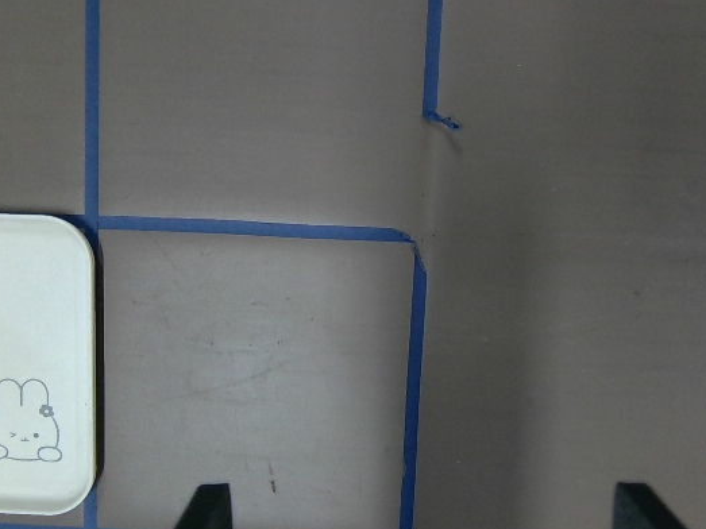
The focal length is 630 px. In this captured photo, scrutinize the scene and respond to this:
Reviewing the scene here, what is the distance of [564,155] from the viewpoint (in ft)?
1.458

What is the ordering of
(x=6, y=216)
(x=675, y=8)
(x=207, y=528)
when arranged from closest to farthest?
1. (x=207, y=528)
2. (x=675, y=8)
3. (x=6, y=216)

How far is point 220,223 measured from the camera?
0.459 meters

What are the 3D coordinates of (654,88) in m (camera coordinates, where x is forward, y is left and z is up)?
(0.438, -0.214, 0.125)

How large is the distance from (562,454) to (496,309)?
122mm

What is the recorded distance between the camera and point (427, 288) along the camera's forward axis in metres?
0.457

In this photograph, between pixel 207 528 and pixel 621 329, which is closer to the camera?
pixel 207 528

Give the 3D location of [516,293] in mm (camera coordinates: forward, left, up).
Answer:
(455, -120, -21)

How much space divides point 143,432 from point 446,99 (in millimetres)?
332

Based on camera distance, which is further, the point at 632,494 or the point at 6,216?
the point at 6,216

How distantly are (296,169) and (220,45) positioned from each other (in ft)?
0.331

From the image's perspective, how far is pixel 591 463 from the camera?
46.5 cm

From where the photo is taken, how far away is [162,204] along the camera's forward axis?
0.460m

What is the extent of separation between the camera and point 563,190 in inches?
17.59

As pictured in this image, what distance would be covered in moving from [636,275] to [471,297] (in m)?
0.122

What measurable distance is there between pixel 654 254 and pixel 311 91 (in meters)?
0.275

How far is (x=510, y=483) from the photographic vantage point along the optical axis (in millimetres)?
468

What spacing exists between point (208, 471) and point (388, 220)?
0.233 metres

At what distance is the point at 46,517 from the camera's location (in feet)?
1.592

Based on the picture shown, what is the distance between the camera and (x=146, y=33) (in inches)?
17.67

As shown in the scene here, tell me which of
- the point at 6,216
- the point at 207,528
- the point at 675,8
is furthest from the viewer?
the point at 6,216

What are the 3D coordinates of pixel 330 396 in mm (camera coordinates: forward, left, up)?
(468, 17, -98)

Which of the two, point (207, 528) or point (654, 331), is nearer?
point (207, 528)
